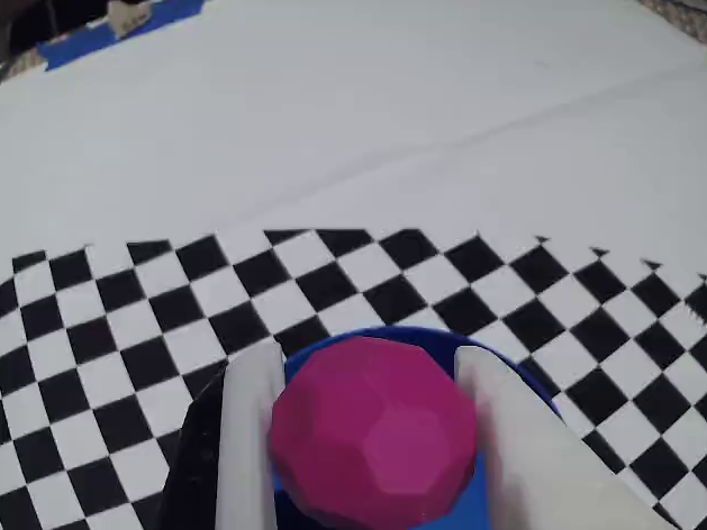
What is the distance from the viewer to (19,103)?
1.113 ft

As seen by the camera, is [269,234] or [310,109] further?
[310,109]

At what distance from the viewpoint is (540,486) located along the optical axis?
7.4 centimetres

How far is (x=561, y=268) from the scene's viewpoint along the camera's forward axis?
25.2 cm

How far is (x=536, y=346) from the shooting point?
8.97 inches

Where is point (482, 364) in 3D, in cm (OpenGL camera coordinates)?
(2.2, -1.7, -10.4)

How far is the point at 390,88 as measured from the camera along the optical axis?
0.337 metres

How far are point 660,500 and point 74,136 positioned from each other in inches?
13.43

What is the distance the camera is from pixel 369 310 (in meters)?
0.241

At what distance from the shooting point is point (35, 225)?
266 mm

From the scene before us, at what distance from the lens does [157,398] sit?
214 mm

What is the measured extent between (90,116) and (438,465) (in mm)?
319

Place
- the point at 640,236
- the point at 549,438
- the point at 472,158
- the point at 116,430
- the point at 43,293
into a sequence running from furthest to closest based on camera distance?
the point at 472,158 → the point at 640,236 → the point at 43,293 → the point at 116,430 → the point at 549,438

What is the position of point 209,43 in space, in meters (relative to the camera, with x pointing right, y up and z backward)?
(-0.098, 0.147, -0.375)

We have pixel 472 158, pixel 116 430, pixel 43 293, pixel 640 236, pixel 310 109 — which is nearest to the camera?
pixel 116 430

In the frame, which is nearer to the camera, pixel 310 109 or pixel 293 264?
pixel 293 264

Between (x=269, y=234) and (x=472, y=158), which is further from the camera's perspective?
(x=472, y=158)

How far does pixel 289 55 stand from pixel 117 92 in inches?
4.40

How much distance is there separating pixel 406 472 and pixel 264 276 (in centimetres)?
17.8

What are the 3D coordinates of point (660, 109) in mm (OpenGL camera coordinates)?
(190, 98, -333)

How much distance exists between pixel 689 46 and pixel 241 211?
1.219 ft

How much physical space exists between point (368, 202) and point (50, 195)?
0.166 m

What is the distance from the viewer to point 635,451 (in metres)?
0.196
